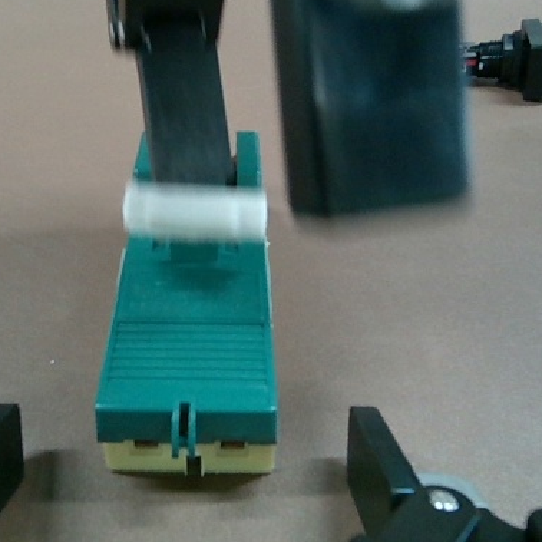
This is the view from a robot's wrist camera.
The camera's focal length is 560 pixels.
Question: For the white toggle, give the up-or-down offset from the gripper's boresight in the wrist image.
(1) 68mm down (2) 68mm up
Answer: (2) 68mm up

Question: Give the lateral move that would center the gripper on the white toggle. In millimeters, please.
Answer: 4mm to the right

